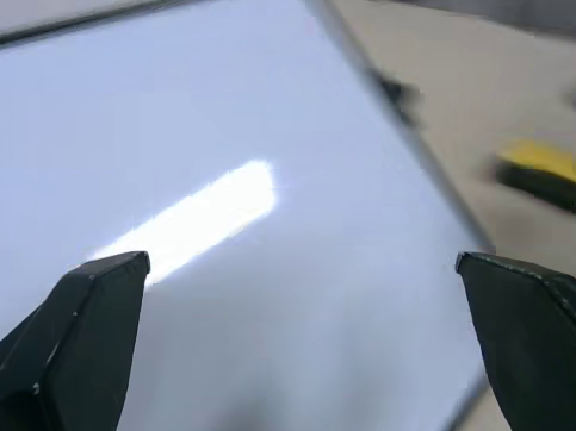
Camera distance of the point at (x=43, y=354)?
6.0 centimeters

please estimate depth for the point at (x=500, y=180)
32.8 centimeters

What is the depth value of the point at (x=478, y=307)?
9.7 centimeters

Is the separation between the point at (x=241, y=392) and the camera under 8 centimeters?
No

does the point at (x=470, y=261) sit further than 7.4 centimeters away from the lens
Yes

